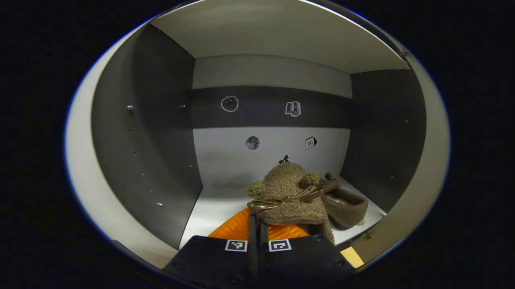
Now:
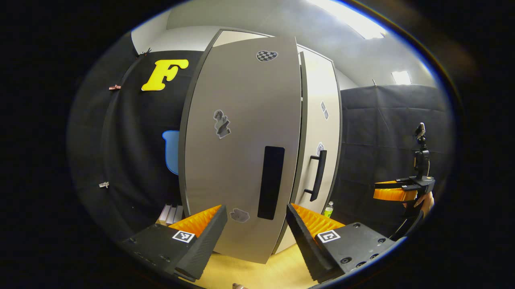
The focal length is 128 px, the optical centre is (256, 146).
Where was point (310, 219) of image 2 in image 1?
moved
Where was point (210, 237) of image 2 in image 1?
on the gripper
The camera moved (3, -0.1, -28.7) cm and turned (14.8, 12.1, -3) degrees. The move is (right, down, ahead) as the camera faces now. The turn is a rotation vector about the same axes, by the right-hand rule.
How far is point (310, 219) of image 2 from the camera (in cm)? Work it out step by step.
Match in image 1: it moved, so can't triangulate
Estimated depth ≈ 9.6 cm
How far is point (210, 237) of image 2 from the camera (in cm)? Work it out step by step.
Match in image 1: it moves with the camera, so can't triangulate
Estimated depth ≈ 7.9 cm
